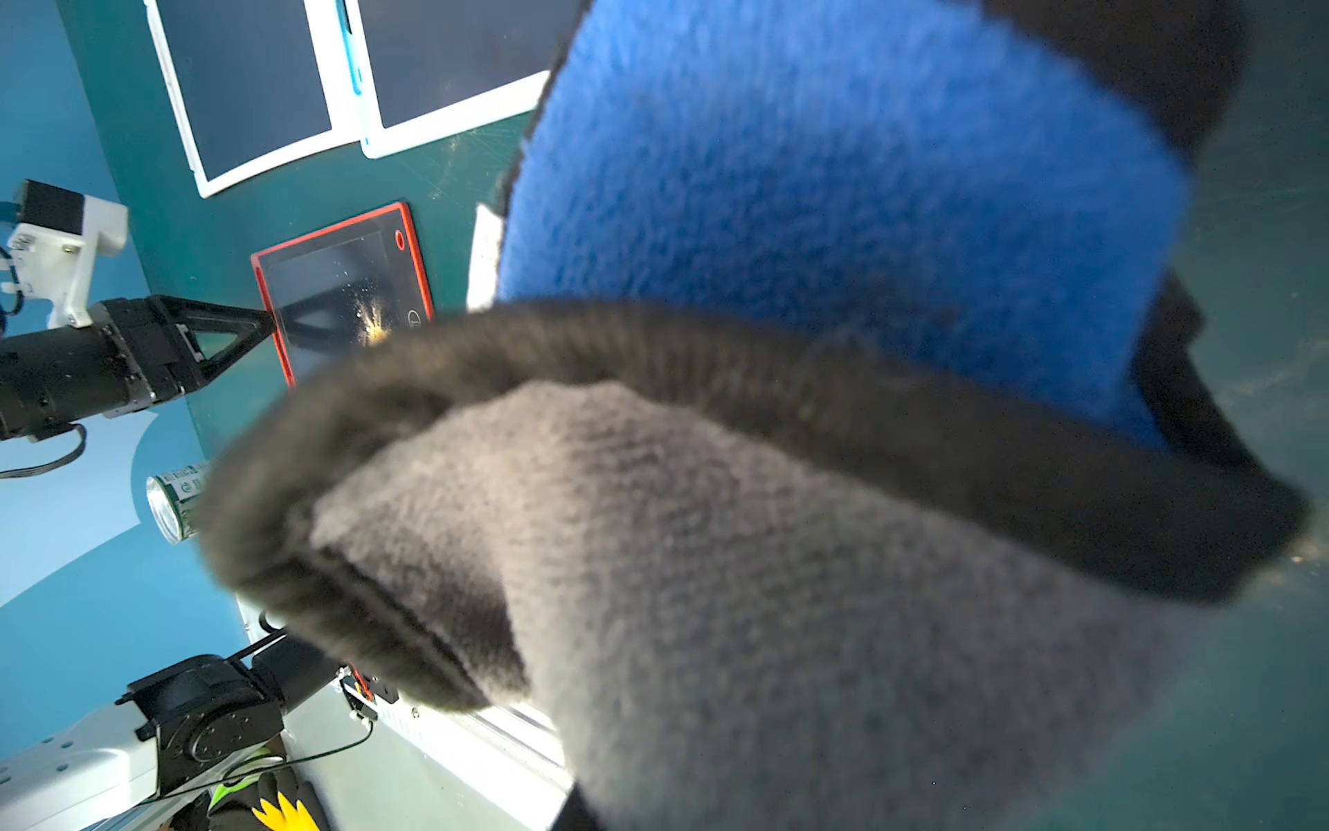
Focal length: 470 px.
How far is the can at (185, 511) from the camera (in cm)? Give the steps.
Actual size ~ 6.7 cm
Edge pixels: (174, 471), (193, 535)
Apparent size = sqrt((193 - 174)**2 + (535 - 471)**2) = 67 px
Distance = focal length * actual size / apparent size = 470 * 6.7 / 67 = 47.0 cm
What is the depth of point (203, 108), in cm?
37.7
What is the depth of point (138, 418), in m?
0.565
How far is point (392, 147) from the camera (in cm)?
27.9
